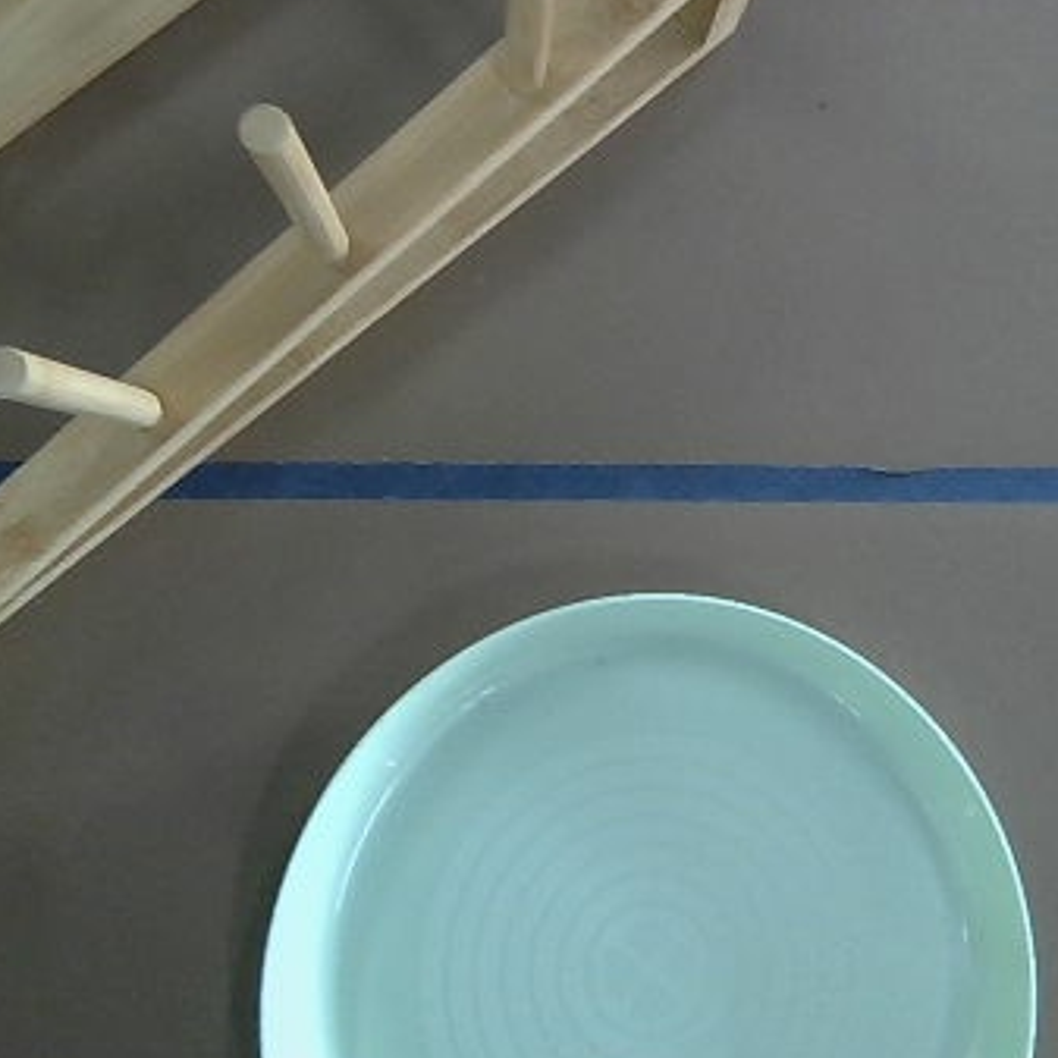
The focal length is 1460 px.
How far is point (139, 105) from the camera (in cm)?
39.6
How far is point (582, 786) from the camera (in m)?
0.368
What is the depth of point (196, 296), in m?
0.388
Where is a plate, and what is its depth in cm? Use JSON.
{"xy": [651, 833], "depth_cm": 36.7}
